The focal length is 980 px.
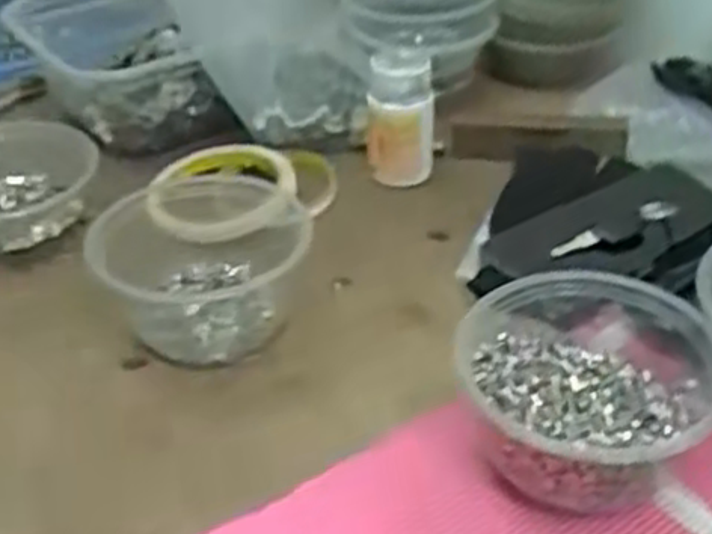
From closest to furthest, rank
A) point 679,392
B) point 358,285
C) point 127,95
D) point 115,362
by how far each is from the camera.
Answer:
point 679,392, point 115,362, point 358,285, point 127,95

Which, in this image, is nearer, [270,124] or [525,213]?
[525,213]

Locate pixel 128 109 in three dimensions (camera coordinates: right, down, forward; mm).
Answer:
(-153, -106, 667)

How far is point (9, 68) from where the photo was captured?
747mm

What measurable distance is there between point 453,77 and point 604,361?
330mm

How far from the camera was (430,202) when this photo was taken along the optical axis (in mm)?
648

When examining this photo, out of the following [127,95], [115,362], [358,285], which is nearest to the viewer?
[115,362]

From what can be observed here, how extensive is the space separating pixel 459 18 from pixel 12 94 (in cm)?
33.5

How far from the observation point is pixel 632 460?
38.1 cm

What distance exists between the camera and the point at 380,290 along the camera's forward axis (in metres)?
0.585

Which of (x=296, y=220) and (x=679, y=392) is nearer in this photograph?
(x=679, y=392)

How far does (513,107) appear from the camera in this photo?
75.4 centimetres

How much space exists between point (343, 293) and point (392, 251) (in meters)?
0.057

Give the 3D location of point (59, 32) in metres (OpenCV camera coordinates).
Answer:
(-0.236, -0.187, 0.789)

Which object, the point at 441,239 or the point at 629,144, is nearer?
the point at 441,239

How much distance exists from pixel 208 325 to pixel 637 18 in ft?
1.402

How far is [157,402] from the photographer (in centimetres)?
49.7

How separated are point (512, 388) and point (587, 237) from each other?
0.184m

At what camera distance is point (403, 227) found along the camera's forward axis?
0.634 metres

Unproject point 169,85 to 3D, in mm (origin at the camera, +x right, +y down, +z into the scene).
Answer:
(-125, -122, 661)

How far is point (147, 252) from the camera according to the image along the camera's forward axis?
0.594 meters

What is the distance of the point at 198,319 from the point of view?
20.74 inches

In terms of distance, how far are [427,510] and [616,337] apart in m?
0.157
